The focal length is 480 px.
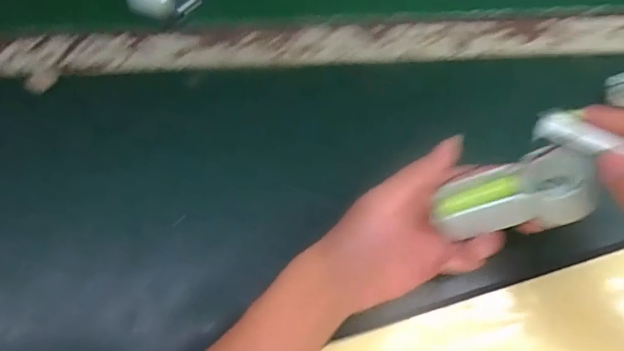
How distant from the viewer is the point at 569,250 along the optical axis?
365 mm

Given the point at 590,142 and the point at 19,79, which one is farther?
the point at 19,79

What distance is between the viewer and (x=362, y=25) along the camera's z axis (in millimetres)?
443

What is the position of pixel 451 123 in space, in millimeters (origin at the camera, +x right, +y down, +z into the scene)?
(176, -65, 592)

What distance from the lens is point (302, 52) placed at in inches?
17.21

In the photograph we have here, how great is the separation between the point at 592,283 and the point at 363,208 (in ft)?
0.62

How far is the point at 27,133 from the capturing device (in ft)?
1.65

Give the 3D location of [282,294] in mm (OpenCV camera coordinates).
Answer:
(-18, 77, 310)

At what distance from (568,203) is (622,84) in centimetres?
15.0

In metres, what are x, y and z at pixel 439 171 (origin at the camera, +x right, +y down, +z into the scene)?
(0.082, -0.003, 0.302)

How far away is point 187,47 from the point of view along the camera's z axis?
0.45 m

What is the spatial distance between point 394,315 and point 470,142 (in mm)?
330

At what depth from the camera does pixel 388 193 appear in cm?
30.1

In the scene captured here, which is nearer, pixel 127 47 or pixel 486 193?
pixel 486 193

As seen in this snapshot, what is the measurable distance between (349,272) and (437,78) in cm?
34.6

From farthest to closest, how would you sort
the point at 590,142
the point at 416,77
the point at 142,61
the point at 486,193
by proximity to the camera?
the point at 416,77 > the point at 142,61 > the point at 486,193 > the point at 590,142

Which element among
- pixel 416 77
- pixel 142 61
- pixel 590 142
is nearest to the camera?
pixel 590 142

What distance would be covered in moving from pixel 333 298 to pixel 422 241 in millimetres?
70

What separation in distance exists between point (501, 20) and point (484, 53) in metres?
0.04

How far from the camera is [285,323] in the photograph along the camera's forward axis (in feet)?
1.00

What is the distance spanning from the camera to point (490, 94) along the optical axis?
58.5 centimetres

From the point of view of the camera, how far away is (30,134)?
505 mm

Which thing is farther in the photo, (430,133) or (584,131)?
(430,133)
